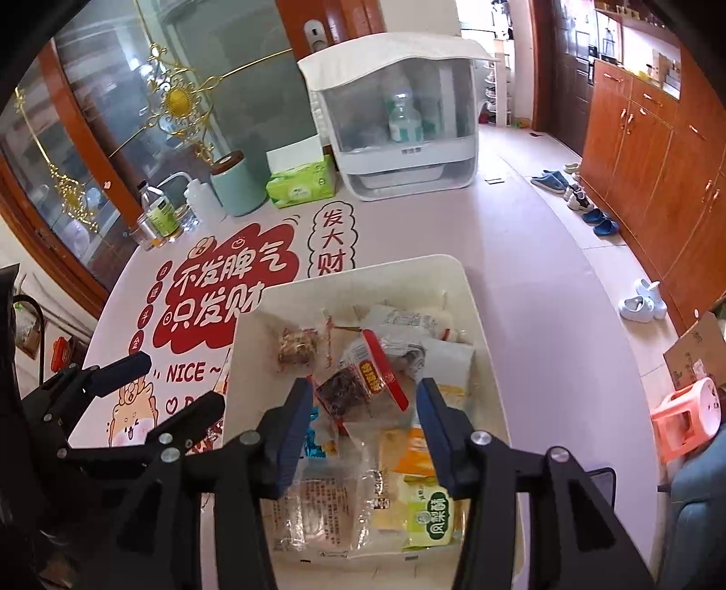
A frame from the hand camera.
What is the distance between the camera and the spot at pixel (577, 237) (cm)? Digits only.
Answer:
122.2
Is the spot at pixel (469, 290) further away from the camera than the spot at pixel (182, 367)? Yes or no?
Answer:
No.
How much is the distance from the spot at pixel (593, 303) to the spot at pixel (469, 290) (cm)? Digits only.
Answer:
22.9
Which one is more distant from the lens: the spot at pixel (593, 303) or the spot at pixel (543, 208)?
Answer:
spot at pixel (543, 208)
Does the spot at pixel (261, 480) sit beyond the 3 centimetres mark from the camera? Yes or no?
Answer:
Yes.
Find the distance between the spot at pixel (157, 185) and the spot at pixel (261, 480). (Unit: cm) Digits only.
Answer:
83.9
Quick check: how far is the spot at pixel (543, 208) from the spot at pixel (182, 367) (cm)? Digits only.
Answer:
68.0
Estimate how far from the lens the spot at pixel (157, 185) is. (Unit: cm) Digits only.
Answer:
55.5
